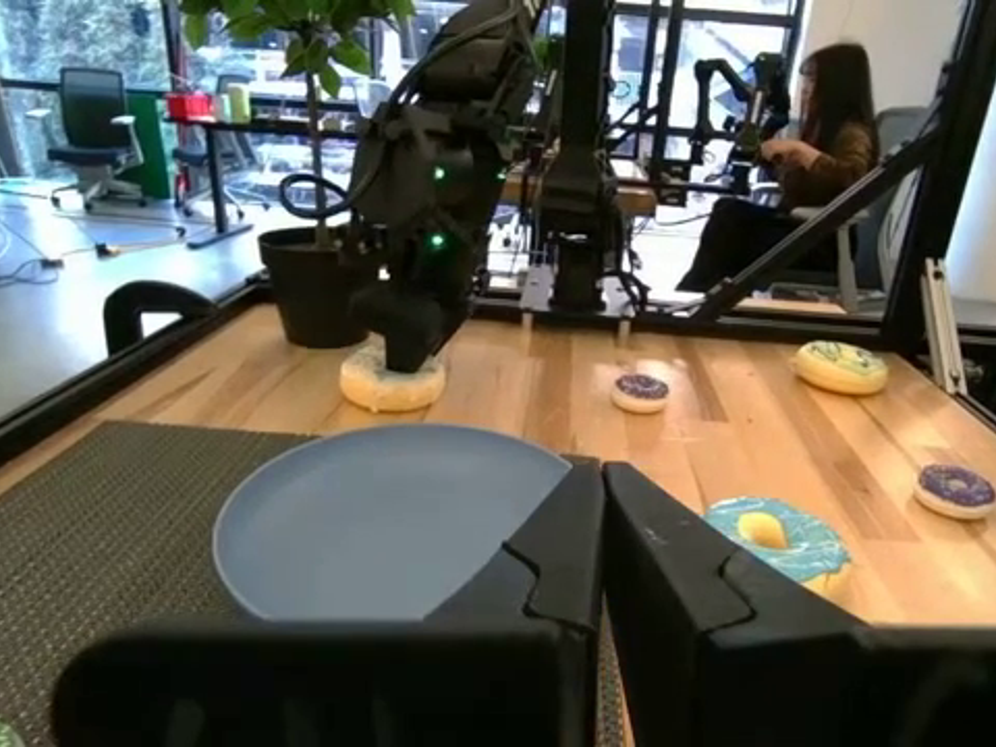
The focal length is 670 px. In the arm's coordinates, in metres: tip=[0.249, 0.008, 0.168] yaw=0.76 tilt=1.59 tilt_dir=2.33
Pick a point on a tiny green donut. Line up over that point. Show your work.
Tiny green donut: at (814, 561)
Where the gripper would land: below the image
Gap right in the image: about 0.137 m
Gap up in the image: about 0.193 m
Image right, in the arm's axes = (cos(yaw), sin(yaw)) = (cos(0.76), sin(0.76)) = (0.725, 0.689)
Image up, in the arm's axes = (-sin(yaw), cos(yaw)) = (-0.689, 0.725)
Move = gap right * image right + gap up * image up = 0.137 * (0.725, 0.689) + 0.193 * (-0.689, 0.725) = (-0.034, 0.234) m
New position = tip + move = (0.249, 0.008) + (-0.034, 0.234) = (0.215, 0.242) m
Length of the move = sqrt((-0.034)^2 + 0.234^2) = 0.236 m
Already lined up (within 0.02 m)? 0.236 >= 0.02, so no
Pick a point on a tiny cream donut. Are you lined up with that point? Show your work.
Tiny cream donut: at (384, 391)
Where the gripper would land: below the image
Gap right in the image: about -0.125 m
Gap up in the image: about 0.393 m
Image right, in the arm's axes = (cos(yaw), sin(yaw)) = (cos(0.76), sin(0.76)) = (0.725, 0.689)
Image up, in the arm's axes = (-sin(yaw), cos(yaw)) = (-0.689, 0.725)
Move = gap right * image right + gap up * image up = -0.125 * (0.725, 0.689) + 0.393 * (-0.689, 0.725) = (-0.361, 0.199) m
New position = tip + move = (0.249, 0.008) + (-0.361, 0.199) = (-0.112, 0.207) m
Length of the move = sqrt((-0.361)^2 + 0.199^2) = 0.412 m
Lined up (within 0.02 m)? 0.412 >= 0.02, so no
